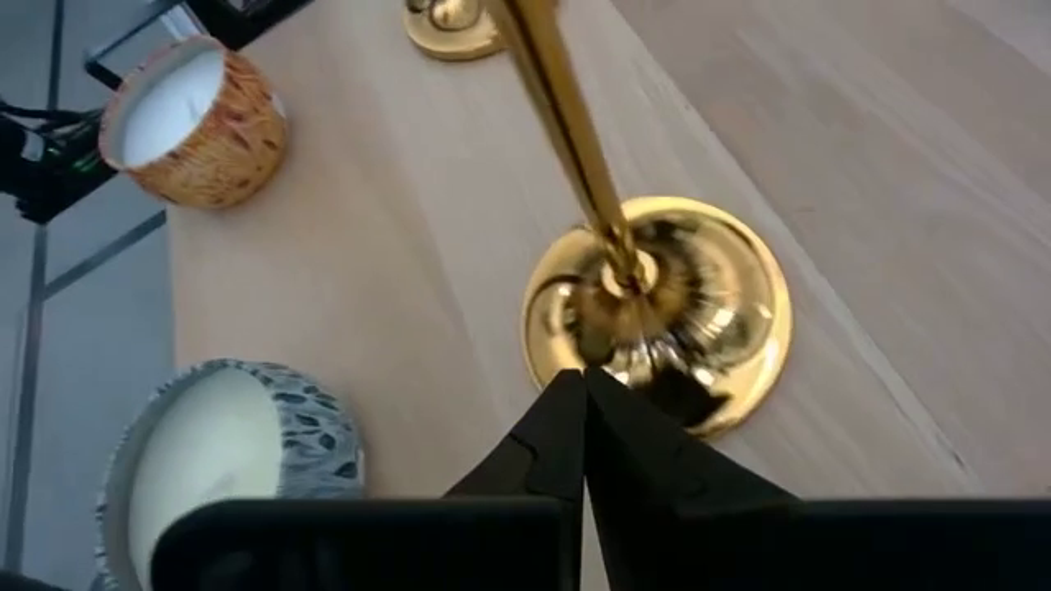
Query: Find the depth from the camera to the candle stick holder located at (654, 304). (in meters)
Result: 0.131 meters.
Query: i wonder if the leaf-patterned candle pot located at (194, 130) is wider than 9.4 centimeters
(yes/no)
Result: No.
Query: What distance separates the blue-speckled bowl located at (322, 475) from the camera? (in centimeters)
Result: 13.8 centimeters.
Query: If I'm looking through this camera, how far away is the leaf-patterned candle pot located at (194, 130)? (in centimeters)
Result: 17.8 centimeters.
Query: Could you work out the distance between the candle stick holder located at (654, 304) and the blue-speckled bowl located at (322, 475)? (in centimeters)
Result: 9.6 centimeters.
